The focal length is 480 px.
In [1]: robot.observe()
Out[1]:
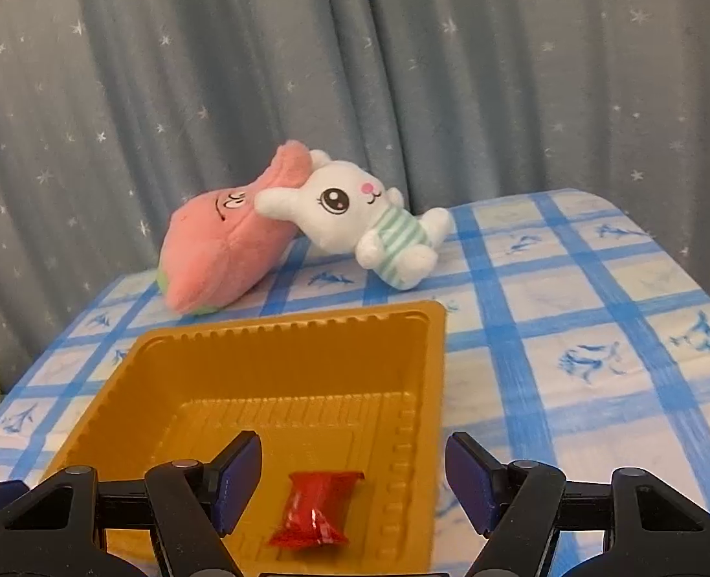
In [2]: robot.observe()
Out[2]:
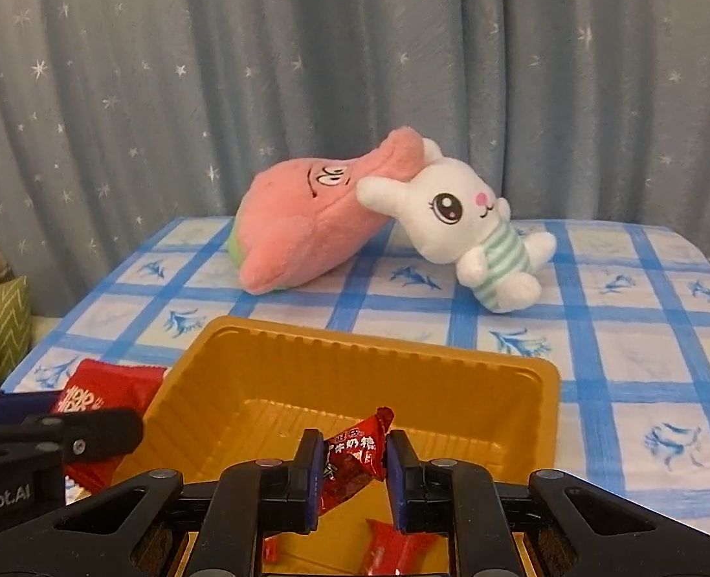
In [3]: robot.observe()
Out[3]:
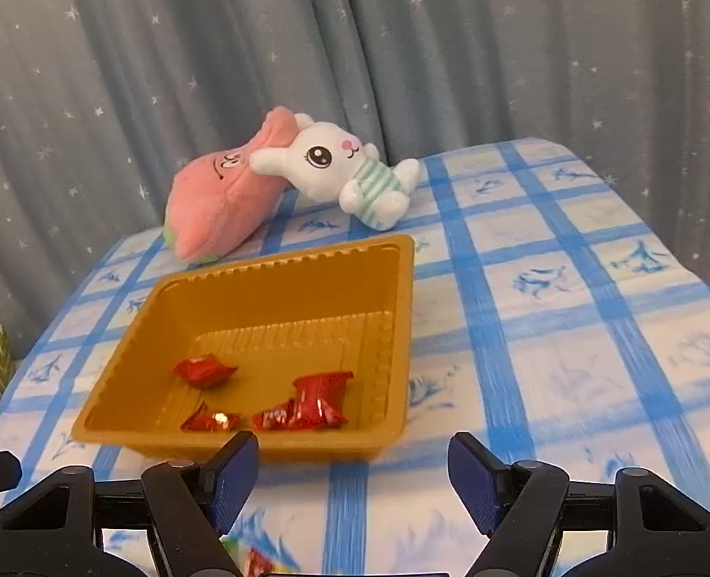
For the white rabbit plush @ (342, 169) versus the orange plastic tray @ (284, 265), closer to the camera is the orange plastic tray.
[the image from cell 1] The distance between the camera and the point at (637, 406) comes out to 0.291 m.
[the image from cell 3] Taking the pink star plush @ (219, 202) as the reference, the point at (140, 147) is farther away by 0.222 m.
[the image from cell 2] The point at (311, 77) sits 0.673 m from the camera.
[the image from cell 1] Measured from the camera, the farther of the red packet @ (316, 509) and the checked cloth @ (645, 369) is the checked cloth.
